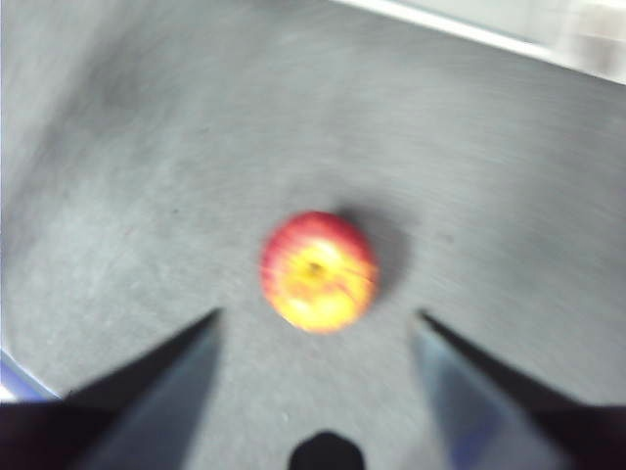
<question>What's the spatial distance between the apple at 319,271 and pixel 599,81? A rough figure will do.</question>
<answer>about 22 cm</answer>
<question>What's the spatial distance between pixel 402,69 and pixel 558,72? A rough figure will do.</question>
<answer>about 11 cm</answer>
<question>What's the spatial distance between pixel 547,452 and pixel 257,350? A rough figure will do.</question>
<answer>about 29 cm</answer>
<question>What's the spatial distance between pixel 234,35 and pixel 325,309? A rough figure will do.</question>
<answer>about 26 cm</answer>
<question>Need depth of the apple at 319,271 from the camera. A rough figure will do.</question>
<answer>about 28 cm</answer>
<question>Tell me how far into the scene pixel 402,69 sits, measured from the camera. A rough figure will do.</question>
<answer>about 34 cm</answer>
